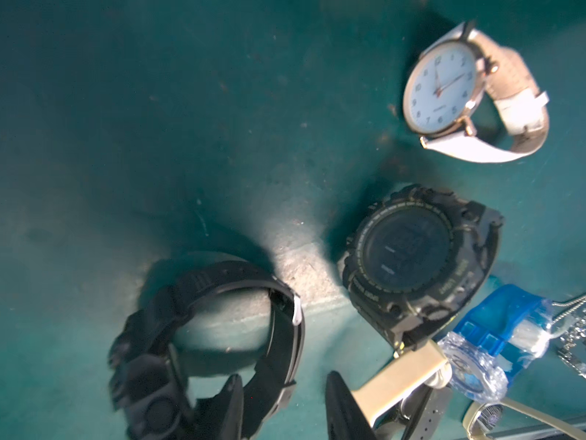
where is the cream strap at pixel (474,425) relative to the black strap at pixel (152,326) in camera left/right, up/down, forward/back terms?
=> 20.6 cm to the right, 11.9 cm down, 11.6 cm forward
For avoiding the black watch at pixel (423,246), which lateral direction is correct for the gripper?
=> left
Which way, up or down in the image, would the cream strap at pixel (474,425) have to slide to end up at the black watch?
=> up
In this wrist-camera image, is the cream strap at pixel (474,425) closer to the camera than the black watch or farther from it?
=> farther
